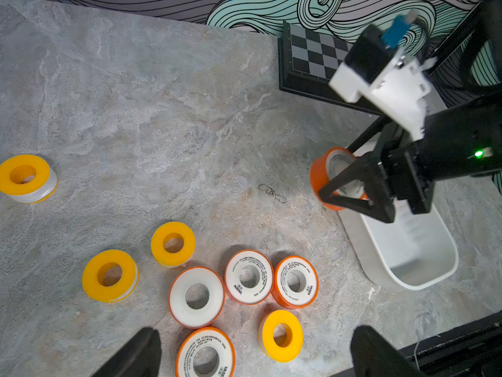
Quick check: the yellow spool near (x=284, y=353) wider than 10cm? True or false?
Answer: False.
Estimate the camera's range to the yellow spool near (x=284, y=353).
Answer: 11.7in.
